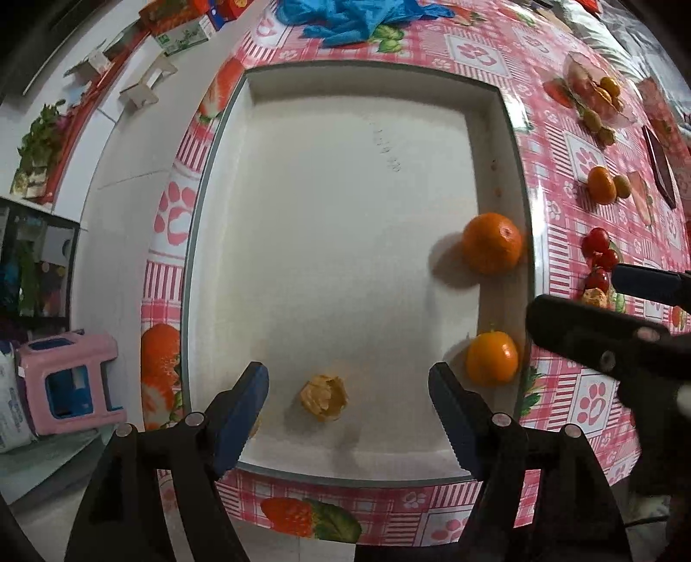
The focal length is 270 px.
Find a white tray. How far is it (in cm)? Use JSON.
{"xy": [372, 73], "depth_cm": 15.4}
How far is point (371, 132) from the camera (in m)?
0.17
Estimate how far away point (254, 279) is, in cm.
17.0
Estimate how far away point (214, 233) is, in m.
0.16
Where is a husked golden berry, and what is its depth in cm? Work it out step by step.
Position in the image: (323, 397)
Edges: (308, 381), (342, 410)
Size in the image = sqrt((342 - 308)**2 + (410 - 381)**2) = 45 px
Physical size ~ 2.6 cm
Depth = focal length * physical size / size in the image = 270 * 2.6 / 45 = 15.6 cm
